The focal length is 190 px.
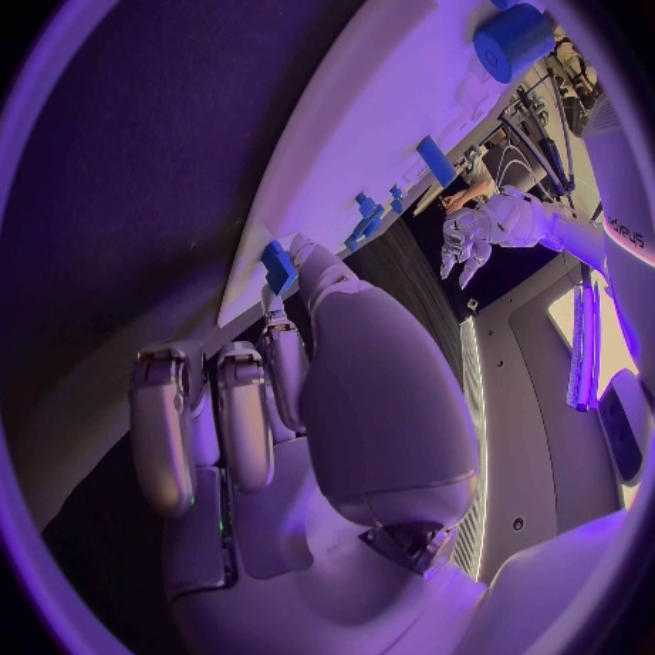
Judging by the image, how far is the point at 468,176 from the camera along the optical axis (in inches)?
47.71

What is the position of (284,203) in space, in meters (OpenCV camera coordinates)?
(-0.019, -0.045, 0.078)

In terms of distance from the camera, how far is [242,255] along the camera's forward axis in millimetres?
106

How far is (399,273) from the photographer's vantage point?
1.666m

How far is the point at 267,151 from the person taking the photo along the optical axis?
6.7 cm

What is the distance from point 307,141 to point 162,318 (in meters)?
0.110

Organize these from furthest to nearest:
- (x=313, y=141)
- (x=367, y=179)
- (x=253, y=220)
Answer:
(x=367, y=179) → (x=253, y=220) → (x=313, y=141)

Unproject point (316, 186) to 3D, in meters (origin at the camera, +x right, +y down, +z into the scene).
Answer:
(-0.005, -0.052, 0.079)

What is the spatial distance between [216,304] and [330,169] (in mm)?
119

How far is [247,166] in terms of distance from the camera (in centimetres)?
6.6

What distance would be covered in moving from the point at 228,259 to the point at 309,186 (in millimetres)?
66

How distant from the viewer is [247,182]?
73 millimetres

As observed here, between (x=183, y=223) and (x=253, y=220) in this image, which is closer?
(x=183, y=223)

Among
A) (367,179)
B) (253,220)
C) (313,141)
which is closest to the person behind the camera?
(313,141)

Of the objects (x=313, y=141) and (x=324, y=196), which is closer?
(x=313, y=141)

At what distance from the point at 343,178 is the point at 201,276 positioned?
93 millimetres

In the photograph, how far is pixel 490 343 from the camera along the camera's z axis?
1.937 metres

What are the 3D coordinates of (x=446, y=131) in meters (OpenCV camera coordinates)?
(0.153, -0.199, 0.165)

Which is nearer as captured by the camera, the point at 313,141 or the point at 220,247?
the point at 313,141

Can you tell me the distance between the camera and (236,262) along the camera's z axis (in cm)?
11.0

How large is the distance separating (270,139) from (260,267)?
0.088 meters

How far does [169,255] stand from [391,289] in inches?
58.06

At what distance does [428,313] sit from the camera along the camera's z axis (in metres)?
1.871
